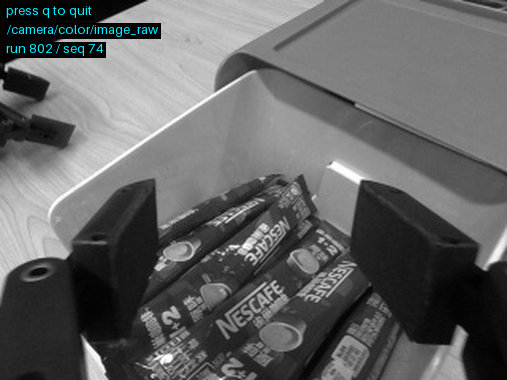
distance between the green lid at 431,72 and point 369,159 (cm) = 4.8
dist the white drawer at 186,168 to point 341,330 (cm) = 10.7
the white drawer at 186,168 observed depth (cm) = 18.2
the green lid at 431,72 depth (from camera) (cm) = 16.9
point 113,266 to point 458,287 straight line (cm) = 6.9
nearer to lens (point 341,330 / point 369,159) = point 341,330
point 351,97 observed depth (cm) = 14.9
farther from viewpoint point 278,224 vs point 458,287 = point 278,224
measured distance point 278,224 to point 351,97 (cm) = 7.4
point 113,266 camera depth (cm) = 6.6
